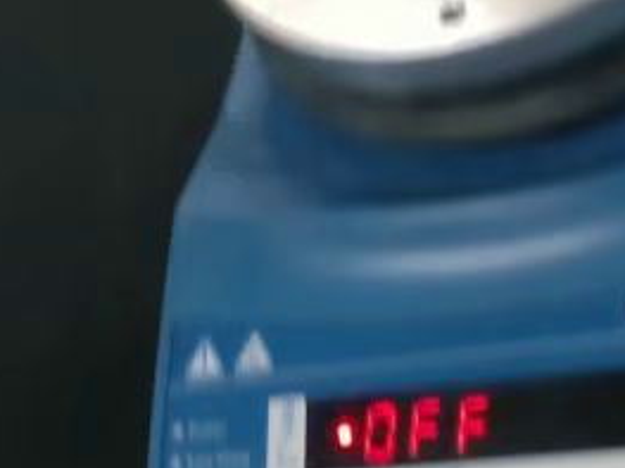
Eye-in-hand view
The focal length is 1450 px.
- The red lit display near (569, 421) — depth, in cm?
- approximately 27.4 cm
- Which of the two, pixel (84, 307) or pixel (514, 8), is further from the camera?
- pixel (84, 307)
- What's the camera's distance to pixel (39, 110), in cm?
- approximately 49.0 cm
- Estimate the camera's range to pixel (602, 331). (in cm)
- approximately 27.7 cm
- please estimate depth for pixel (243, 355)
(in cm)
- approximately 31.5 cm
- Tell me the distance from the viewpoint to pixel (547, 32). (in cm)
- approximately 28.4 cm
